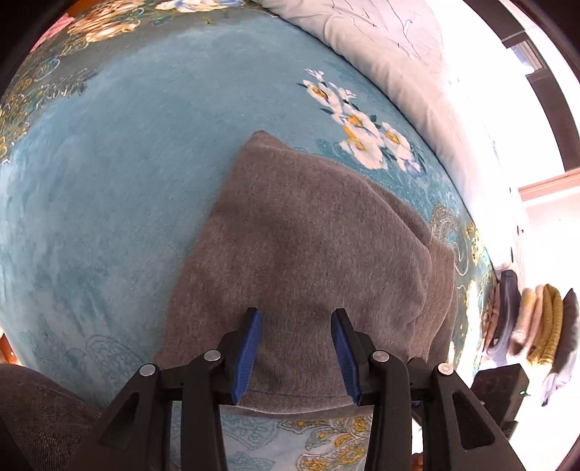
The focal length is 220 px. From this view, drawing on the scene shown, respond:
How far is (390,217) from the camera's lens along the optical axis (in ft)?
0.551

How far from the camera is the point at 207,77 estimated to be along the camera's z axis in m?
0.182

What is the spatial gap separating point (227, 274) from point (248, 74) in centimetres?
24.8

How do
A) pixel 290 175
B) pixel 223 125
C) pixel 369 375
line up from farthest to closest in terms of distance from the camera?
pixel 223 125 > pixel 290 175 > pixel 369 375

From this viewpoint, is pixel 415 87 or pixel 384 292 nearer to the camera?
pixel 384 292

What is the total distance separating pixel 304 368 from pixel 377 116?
0.358 m

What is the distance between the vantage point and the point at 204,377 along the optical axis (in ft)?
0.210

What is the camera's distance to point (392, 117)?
308mm

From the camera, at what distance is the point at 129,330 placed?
12.9cm

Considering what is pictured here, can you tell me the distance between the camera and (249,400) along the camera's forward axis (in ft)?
0.394

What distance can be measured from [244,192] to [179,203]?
5.9cm

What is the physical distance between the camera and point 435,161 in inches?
13.28

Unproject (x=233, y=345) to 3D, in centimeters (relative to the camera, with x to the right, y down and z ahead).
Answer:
(-2.5, 3.8, 8.6)

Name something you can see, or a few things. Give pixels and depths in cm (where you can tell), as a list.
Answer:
- pale quilt (380, 54)
- teal blanket (109, 181): 13.4 cm
- folded grey garment (308, 235): 14.4 cm

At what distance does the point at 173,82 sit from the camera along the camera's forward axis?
0.540 feet

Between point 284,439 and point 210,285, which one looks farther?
point 284,439

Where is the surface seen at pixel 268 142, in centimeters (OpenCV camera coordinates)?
(-2.3, -10.0, 17.9)

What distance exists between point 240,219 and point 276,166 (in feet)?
0.164
